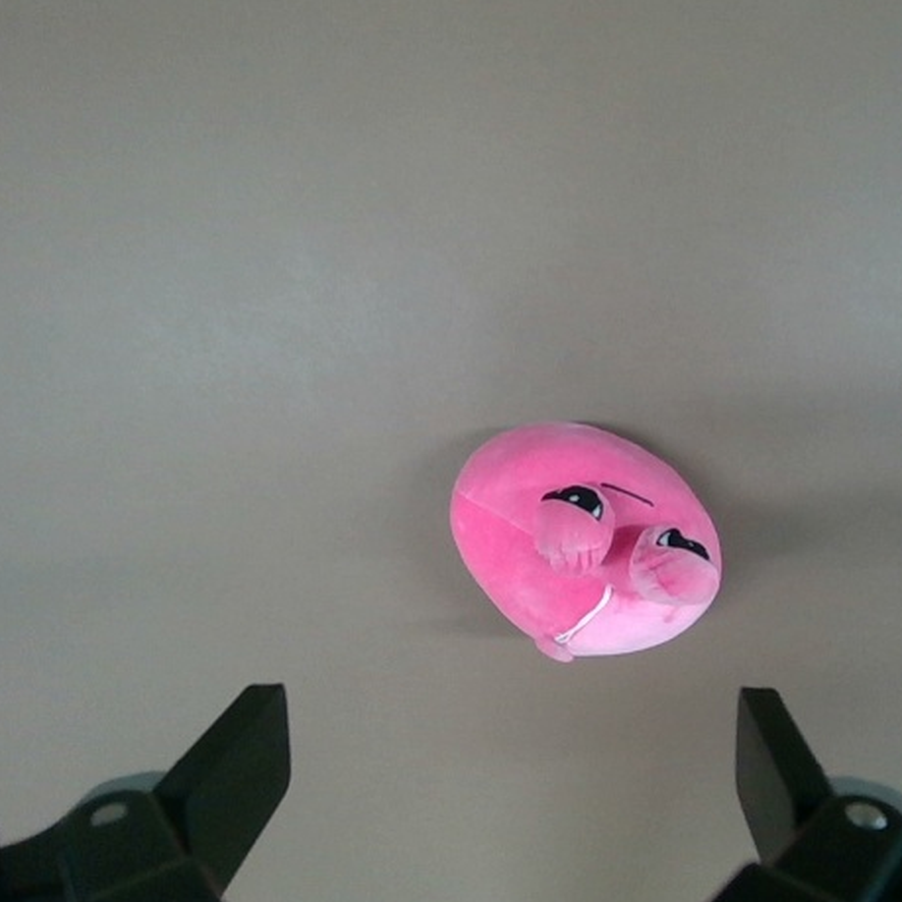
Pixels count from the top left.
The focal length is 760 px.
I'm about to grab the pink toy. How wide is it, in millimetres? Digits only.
142
